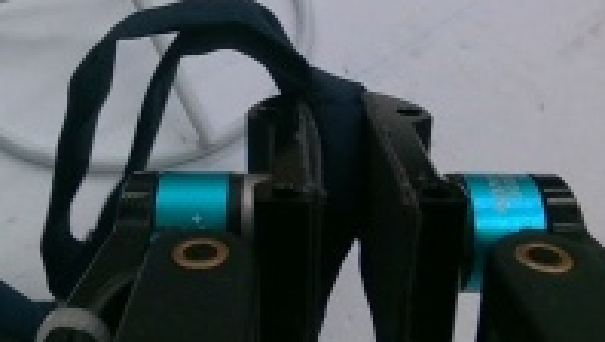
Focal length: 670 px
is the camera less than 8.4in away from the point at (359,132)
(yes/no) yes
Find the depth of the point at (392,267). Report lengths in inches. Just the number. 3
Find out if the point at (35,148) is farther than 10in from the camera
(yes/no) no
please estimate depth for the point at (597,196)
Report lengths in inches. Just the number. 9
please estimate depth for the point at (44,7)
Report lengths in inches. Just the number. 10
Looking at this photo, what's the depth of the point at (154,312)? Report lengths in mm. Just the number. 63
